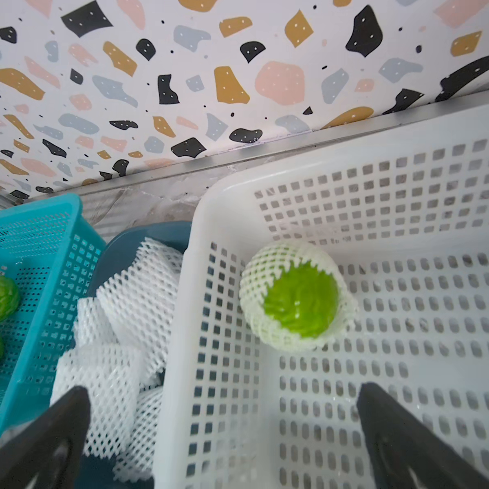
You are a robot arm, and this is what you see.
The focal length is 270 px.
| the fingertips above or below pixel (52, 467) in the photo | above |
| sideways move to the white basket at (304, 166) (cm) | 5.8 right |
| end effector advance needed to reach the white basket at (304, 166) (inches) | 5.8 |
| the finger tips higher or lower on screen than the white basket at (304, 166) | lower |
